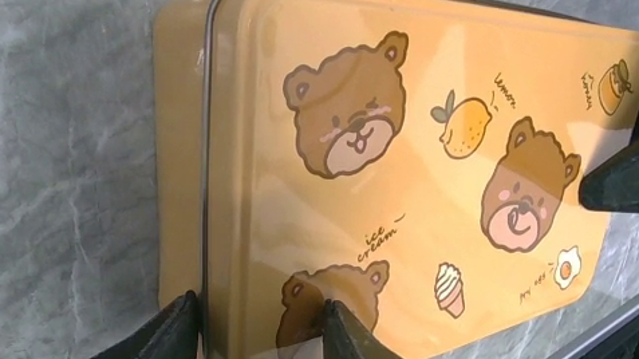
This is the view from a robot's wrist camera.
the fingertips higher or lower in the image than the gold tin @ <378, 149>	lower
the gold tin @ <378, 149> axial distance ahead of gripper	2.9 cm
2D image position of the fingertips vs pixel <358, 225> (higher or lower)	lower
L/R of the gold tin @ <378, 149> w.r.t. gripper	right
